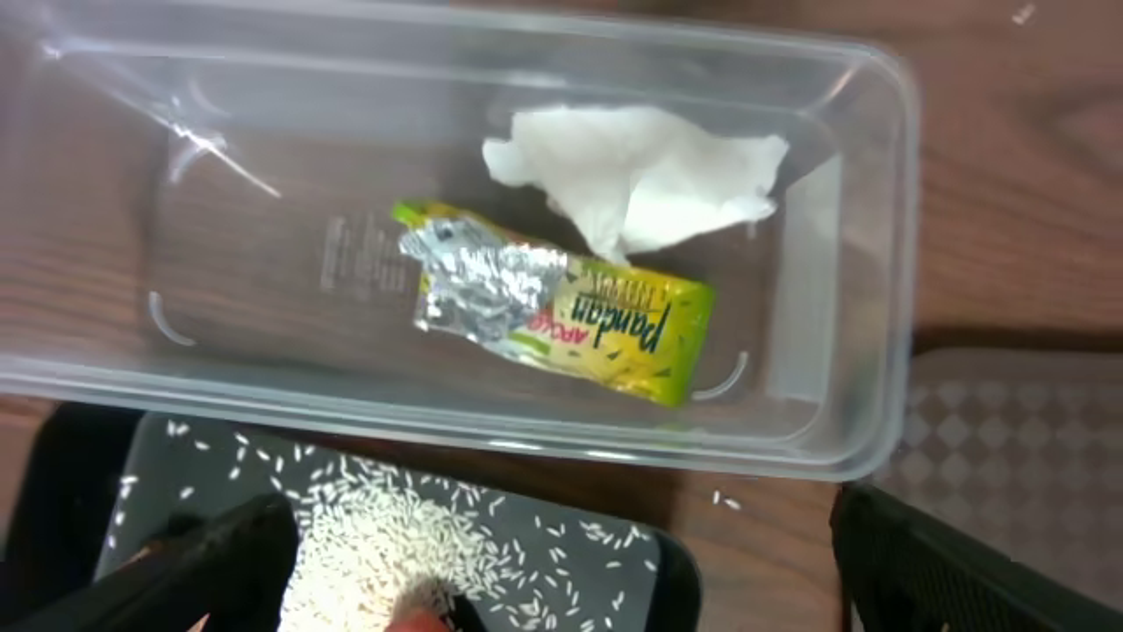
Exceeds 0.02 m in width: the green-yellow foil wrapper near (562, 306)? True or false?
True.
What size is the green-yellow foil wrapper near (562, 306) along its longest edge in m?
About 0.124 m.
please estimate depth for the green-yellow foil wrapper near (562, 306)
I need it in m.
About 0.246 m.
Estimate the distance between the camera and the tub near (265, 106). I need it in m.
About 0.257 m.
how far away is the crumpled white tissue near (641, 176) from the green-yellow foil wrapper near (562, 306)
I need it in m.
About 0.065 m.
